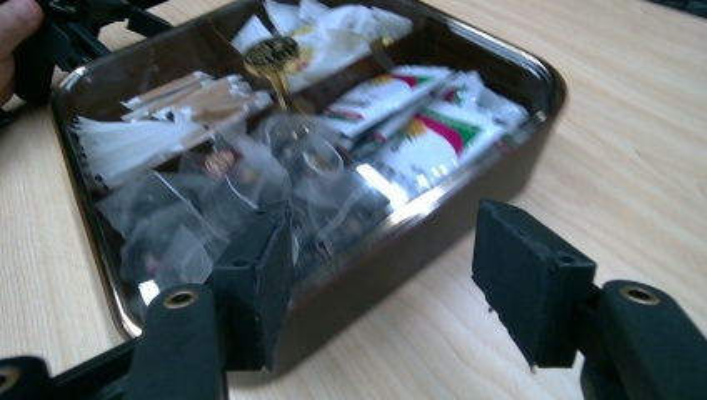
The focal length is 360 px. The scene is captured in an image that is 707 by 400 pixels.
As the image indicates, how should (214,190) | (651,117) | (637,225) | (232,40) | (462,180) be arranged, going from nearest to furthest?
(462,180), (214,190), (637,225), (651,117), (232,40)

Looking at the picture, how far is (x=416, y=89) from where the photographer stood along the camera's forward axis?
0.222m

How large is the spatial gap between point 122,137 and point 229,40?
0.432 ft

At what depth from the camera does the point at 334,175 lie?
0.184 m

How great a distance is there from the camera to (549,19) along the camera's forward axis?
346 millimetres

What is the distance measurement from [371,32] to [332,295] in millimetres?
215

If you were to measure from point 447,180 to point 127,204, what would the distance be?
16.2cm

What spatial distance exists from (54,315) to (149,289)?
104 mm

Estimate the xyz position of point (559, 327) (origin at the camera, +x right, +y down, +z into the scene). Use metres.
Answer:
(0.041, 0.025, 0.071)

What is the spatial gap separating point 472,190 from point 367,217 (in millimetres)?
52

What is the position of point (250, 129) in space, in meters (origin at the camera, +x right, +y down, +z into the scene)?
(-0.060, -0.041, 0.212)

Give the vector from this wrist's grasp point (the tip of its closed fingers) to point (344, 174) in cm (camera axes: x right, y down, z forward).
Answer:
(-1.3, -2.0, 7.3)

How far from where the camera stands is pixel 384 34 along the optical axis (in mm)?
284

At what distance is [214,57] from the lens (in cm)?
30.5

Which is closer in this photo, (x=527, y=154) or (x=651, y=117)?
(x=527, y=154)

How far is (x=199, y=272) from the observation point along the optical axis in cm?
16.2

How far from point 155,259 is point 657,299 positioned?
18.5 centimetres

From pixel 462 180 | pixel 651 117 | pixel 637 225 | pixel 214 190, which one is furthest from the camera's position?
pixel 651 117

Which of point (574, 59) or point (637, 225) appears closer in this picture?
point (637, 225)

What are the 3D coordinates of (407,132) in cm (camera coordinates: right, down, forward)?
(3.2, -4.0, 21.4)

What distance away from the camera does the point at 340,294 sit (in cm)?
15.6

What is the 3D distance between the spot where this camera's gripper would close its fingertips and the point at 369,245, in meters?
0.041

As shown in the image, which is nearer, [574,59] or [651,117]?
[651,117]

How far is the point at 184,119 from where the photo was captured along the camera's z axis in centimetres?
22.5

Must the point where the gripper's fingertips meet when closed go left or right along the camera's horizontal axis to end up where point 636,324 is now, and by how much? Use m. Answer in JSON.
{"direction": "right", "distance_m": 0.037}

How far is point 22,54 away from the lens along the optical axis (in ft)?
0.991

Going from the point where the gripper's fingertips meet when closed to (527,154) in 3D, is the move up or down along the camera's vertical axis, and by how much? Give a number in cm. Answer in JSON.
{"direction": "up", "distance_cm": 3.1}
